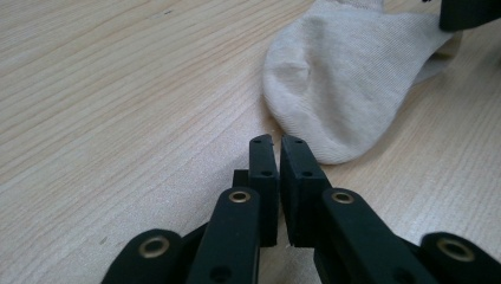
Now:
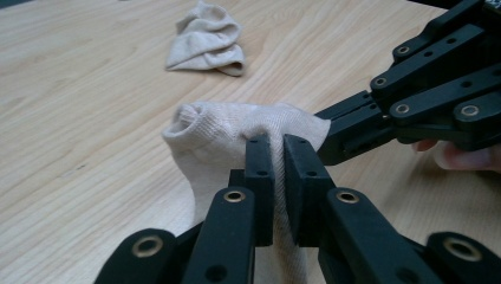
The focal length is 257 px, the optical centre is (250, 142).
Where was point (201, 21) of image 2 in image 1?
out of view
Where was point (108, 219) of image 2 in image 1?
[206, 56]
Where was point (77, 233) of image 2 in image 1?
[178, 64]
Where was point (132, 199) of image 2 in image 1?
[227, 42]
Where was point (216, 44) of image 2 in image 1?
out of view
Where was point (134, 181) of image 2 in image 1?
[225, 29]
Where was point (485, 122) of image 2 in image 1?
moved
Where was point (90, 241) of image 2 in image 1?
[192, 71]
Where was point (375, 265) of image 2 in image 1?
on the gripper
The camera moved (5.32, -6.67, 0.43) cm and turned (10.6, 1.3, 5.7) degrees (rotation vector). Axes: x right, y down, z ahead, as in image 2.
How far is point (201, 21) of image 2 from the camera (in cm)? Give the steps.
In image 1: out of view, so can't triangulate
Estimated depth ~ 26.8 cm
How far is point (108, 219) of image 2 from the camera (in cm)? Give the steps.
In image 1: (206, 56)
Lens distortion: small
With the camera's turn undone = (206, 56) rotated by (-10.6, -1.3, -5.7) degrees = (196, 111)
Shift in y = 111 - 219 = -108 px
Pixels from centre = 111 - 142 = -31 px
Depth = (focal length * move down - pixels from centre * move ahead) / shift = (257 * (-6.67) - (-31) * 0.43) / (-108) = (-1714.19 - (-13.33)) / (-108) = -1700.86 / (-108) = 15.7 cm
